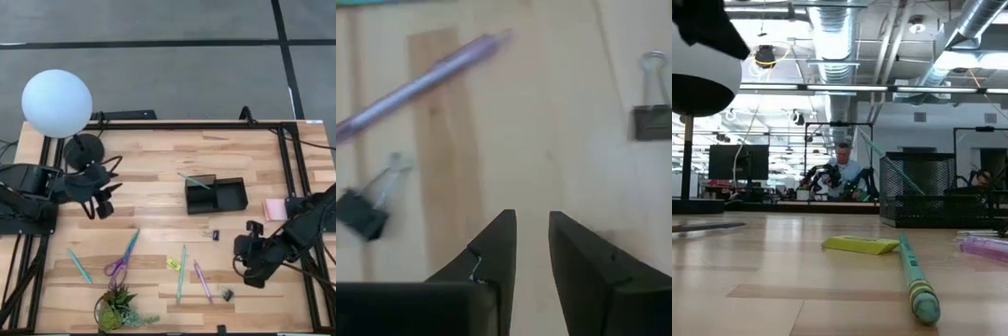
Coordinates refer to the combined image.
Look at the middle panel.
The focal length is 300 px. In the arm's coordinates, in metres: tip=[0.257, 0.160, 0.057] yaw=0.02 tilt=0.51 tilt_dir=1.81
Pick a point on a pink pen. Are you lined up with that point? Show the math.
Pink pen: pixel (414, 84)
Where the gripper would land: (537, 216)
Error right in the image ≈ -0.081 m
Error up in the image ≈ 0.088 m
Image right, in the arm's axes = (cos(yaw), sin(yaw)) = (cos(0.02), sin(0.02)) = (1.000, 0.020)
Image up, in the arm's axes = (-sin(yaw), cos(yaw)) = (-0.020, 1.000)
Move = error right * image right + error up * image up = -0.081 * (1.000, 0.020) + 0.088 * (-0.020, 1.000) = (-0.083, 0.086) m
Target = tip + move = (0.257, 0.160) + (-0.083, 0.086) = (0.174, 0.246) m
Length of the move = sqrt((-0.083)^2 + 0.086^2) = 0.120 m
Lined up (within 0.02 m)? 0.120 >= 0.02, so no
